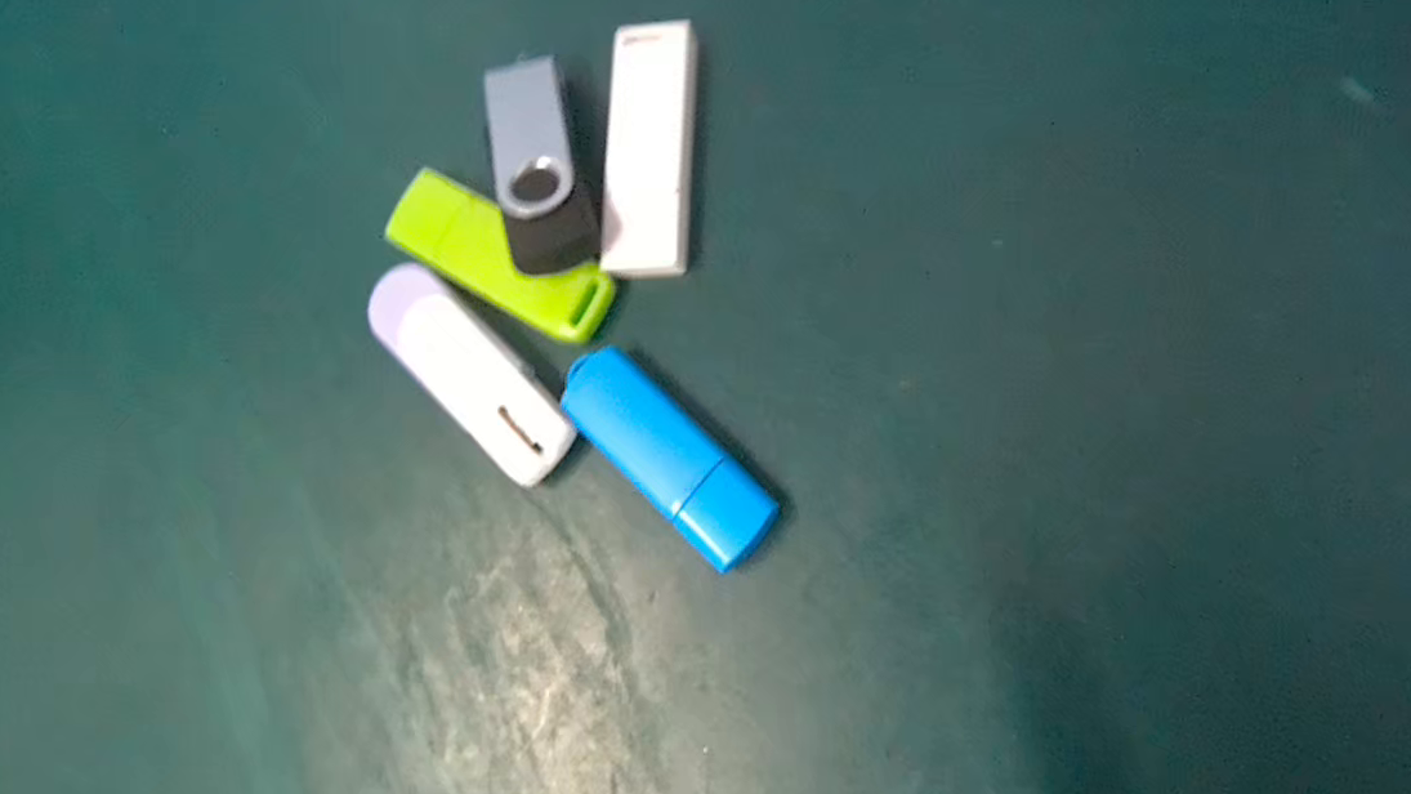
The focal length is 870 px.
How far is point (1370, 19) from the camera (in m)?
0.181
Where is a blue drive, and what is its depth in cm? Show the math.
Position in the image: (620, 406)
Edge pixels: (574, 363), (756, 544)
Size in the image = sqrt((756 - 574)^2 + (544 - 363)^2) = 257 px
Actual size: about 5.3 cm
Distance = focal length * actual size / size in the image = 870 * 5.3 / 257 = 17.9 cm
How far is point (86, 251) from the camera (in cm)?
23.1
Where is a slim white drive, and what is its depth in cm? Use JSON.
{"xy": [431, 331], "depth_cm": 19.2}
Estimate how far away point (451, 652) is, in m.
0.186
